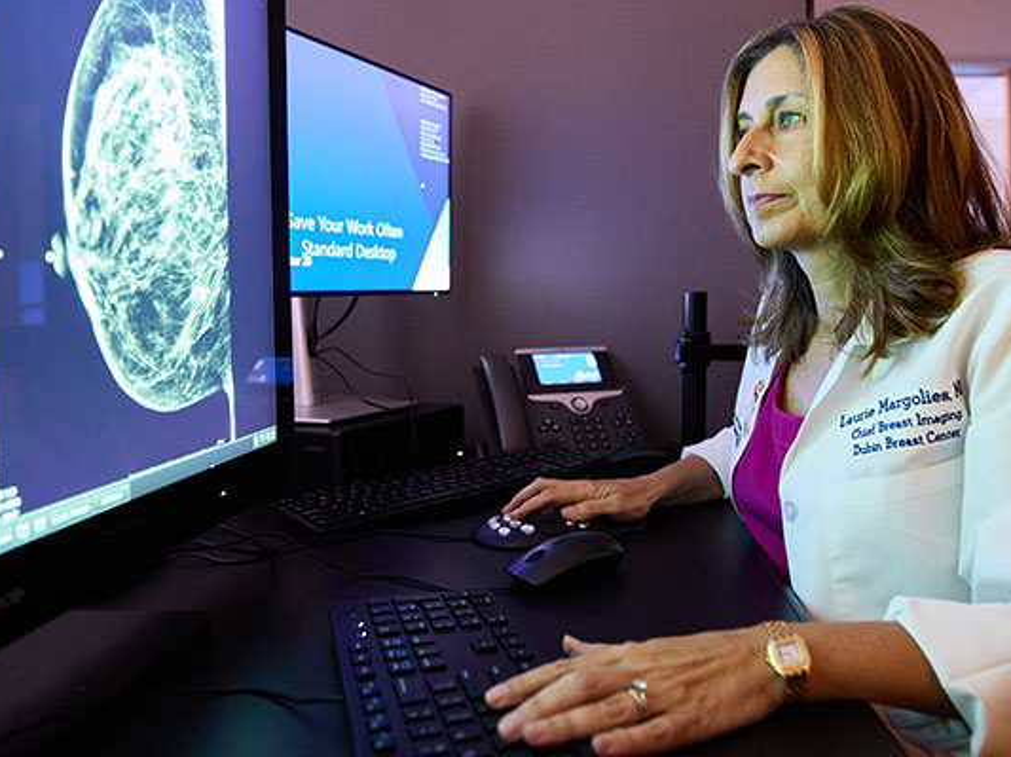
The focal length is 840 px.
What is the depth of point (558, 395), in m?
1.561
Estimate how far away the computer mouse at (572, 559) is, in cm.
77.9
